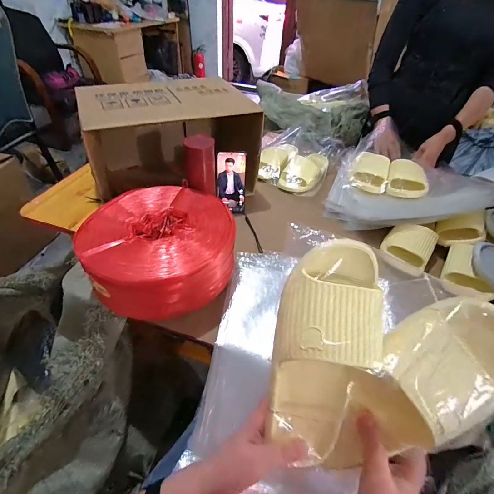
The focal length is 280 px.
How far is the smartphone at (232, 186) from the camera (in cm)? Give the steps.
Opposite edges: (233, 153), (232, 212)
Real size across the line of sight ~ 15.6 cm
Size in the image = sqrt((233 - 232)**2 + (212 - 153)**2) = 59 px
Depth = focal length * real size / size in the image = 280 * 15.6 / 59 = 74.0 cm
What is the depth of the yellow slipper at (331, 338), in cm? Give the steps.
Opposite edges: (340, 239), (315, 462)
Real size across the line of sight ~ 23.6 cm
Size in the image = sqrt((340 - 315)**2 + (462 - 239)**2) = 224 px
Depth = focal length * real size / size in the image = 280 * 23.6 / 224 = 29.5 cm
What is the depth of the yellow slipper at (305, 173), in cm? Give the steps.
Opposite edges: (280, 174), (325, 174)
Real size across the line of sight ~ 14.8 cm
Size in the image = 325 - 280 = 45 px
Depth = focal length * real size / size in the image = 280 * 14.8 / 45 = 92.1 cm
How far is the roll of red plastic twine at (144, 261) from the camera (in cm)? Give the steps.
Opposite edges: (74, 252), (234, 252)
Real size across the line of sight ~ 33.4 cm
Size in the image = 234 - 74 = 160 px
Depth = focal length * real size / size in the image = 280 * 33.4 / 160 = 58.5 cm
